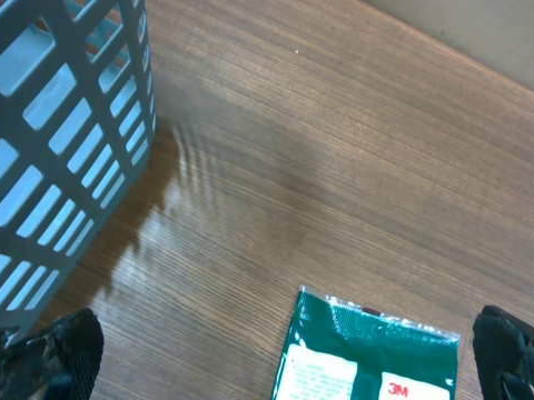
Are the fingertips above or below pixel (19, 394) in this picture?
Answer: Above.
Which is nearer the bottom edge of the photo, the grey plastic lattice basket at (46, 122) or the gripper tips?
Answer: The gripper tips.
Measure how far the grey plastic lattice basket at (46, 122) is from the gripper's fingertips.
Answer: ~12.7 cm.
